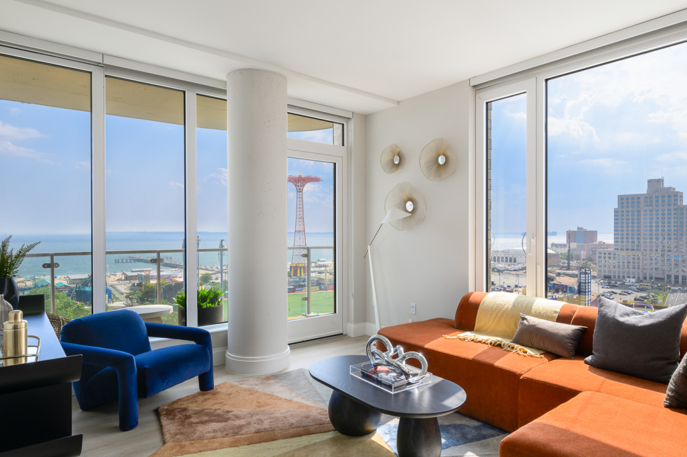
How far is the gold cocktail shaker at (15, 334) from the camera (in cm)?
165.0
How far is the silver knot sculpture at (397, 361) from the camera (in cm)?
258.8
